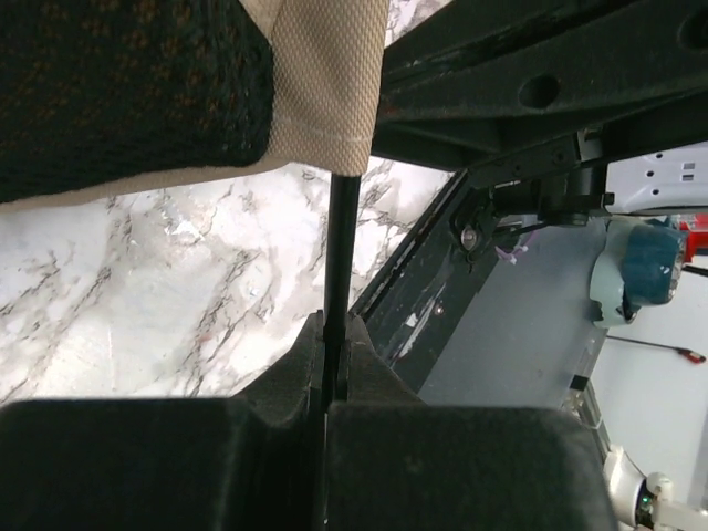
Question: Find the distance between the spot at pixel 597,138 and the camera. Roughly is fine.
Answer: About 14 centimetres.

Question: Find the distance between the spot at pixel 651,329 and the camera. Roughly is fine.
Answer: About 238 centimetres.

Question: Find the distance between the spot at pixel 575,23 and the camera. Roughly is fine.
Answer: About 10 centimetres.

